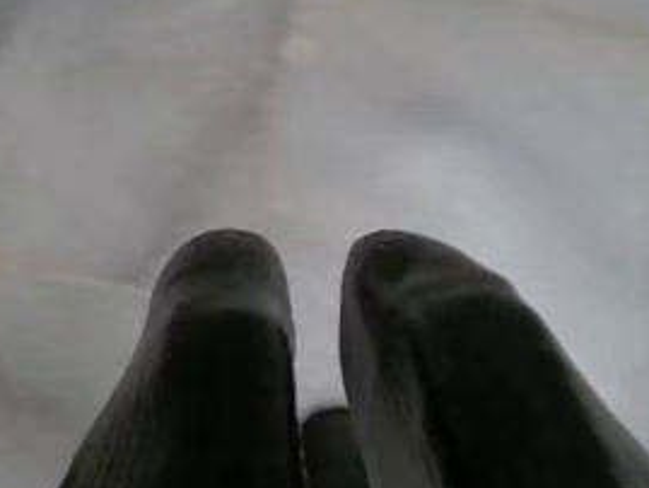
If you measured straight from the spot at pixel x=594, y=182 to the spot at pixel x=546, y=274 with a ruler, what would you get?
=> ~6.9cm
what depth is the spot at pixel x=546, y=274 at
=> I'd estimate 66.5cm.
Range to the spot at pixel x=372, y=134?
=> Maybe 67.6cm.
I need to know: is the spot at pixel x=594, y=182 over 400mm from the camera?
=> yes
